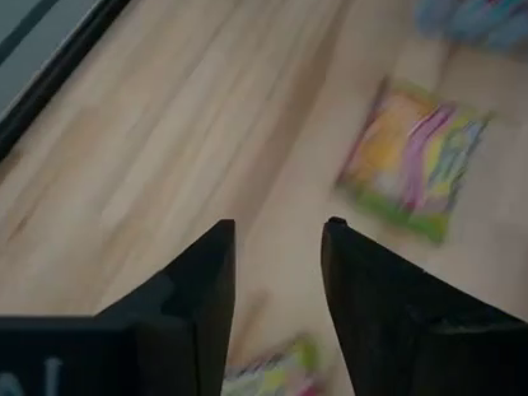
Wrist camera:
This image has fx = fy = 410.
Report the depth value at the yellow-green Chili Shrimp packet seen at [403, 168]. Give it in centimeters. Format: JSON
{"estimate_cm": 37.3}

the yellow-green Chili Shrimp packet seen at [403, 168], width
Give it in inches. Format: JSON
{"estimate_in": 3.8}

